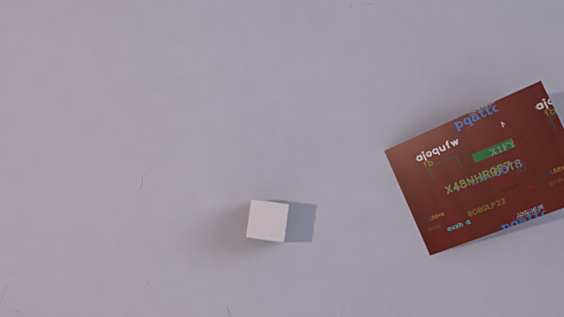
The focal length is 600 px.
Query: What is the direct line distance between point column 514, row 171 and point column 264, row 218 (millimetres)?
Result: 134 millimetres
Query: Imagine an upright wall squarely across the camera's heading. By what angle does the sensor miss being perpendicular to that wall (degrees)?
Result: 8°
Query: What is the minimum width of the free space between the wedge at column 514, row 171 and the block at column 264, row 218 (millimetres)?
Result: 63 millimetres
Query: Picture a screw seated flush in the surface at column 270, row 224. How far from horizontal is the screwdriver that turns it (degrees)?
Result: 90°
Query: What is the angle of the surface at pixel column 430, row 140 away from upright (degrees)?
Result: 63°
